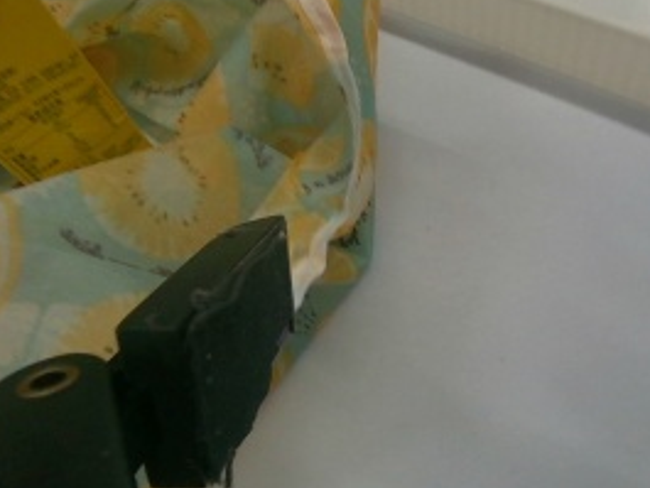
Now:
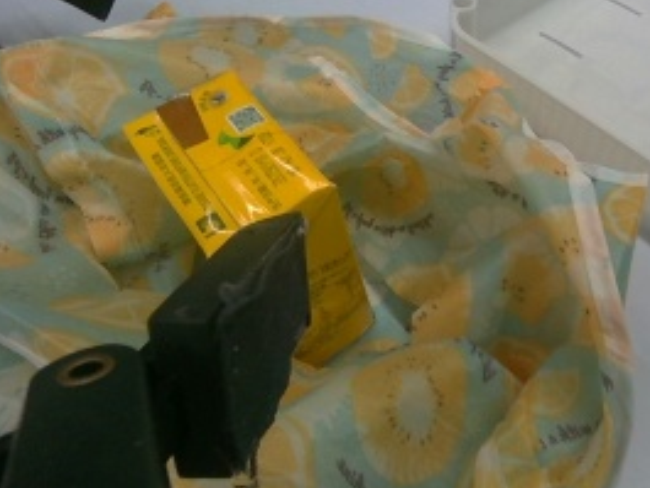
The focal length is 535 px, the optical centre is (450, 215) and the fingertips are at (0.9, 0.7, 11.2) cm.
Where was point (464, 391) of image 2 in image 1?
[235, 175]
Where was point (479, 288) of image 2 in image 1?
[230, 70]
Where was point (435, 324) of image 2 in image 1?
[196, 121]
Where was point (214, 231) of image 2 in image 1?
out of view
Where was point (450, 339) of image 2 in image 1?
[213, 130]
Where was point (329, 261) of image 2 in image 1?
[52, 64]
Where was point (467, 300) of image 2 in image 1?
[221, 86]
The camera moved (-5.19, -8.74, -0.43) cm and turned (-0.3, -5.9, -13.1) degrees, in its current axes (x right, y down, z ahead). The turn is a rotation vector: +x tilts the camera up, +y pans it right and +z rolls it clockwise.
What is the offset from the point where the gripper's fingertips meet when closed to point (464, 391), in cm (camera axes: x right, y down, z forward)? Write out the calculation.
Match in image 1: (235, 175)
Lens distortion: small
Corrected for the turn = (235, 175) rotated by (0.3, 5.9, 13.1) degrees = (310, 134)
Parallax in y = 134 − 391 = -257 px
Pixels from centre = 134 − 215 = -81 px
Depth = (focal length × move down − pixels from centre × move ahead) / parallax = (535 × (-8.74) − (-81) × (-0.43)) / (-257) = (-4675.9 − 34.83) / (-257) = -4710.73 / (-257) = 18.3 cm
Right of the camera = (x − centre x) × depth / focal length = (464 − 450) × 18.3 / 535 = 0.5 cm
Down from the camera = (y − centre y) × depth / focal length = (391 − 215) × 18.3 / 535 = 6.0 cm
From the fingertips = (right, down, depth) − fingertips = (0.5, 6.0, 18.3) − (0.9, 0.7, 11.2) = (-0.4, 5.3, 7.1) cm
If I closed now, would that point be between the fingertips? no
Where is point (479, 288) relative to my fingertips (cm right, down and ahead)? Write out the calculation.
Match in image 1: (230, 70)
Lens distortion: small
Corrected for the turn = (230, 70) rotated by (0.3, 5.9, 13.1) degrees = (328, 33)
Parallax in y = 33 − 288 = -255 px
Pixels from centre = 33 − 215 = -182 px
Depth = (focal length × move down − pixels from centre × move ahead) / parallax = (535 × (-8.74) − (-182) × (-0.43)) / (-255) = (-4675.9 − 78.26) / (-255) = -4754.16 / (-255) = 18.6 cm
Right of the camera = (x − centre x) × depth / focal length = (479 − 450) × 18.6 / 535 = 1.0 cm
Down from the camera = (y − centre y) × depth / focal length = (288 − 215) × 18.6 / 535 = 2.5 cm
From the fingertips = (right, down, depth) − fingertips = (1.0, 2.5, 18.6) − (0.9, 0.7, 11.2) = (0.1, 1.8, 7.4) cm
If I closed now, would that point be between the fingertips? no
